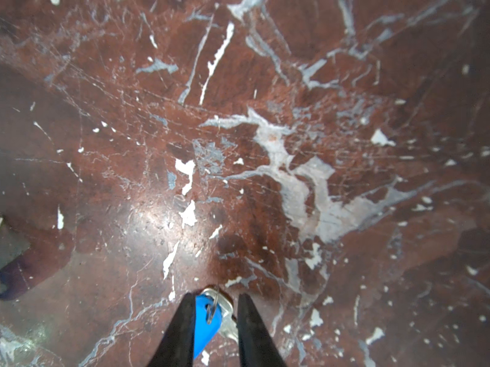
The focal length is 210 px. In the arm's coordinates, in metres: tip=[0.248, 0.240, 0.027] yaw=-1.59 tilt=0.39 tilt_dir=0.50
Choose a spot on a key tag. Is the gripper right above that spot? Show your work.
Key tag: at (208, 312)
Spot straight below the gripper: (222, 279)
Offset right in the image ≈ -0.007 m
Offset up in the image ≈ -0.015 m
Image right, in the arm's axes = (cos(yaw), sin(yaw)) = (cos(-1.59), sin(-1.59)) = (-0.019, -1.000)
Image up, in the arm's axes = (-sin(yaw), cos(yaw)) = (1.000, -0.019)
Move = offset right × image right + offset up × image up = -0.007 × (-0.019, -1.000) + (-0.015) × (1.000, -0.019) = (-0.015, 0.007) m
New position = tip + move = (0.248, 0.240) + (-0.015, 0.007) = (0.233, 0.247) m
Distance to move = √((-0.015)² + 0.007²) = 0.017 m
Lined up (within 0.02 m)? 0.017 < 0.02, so yes
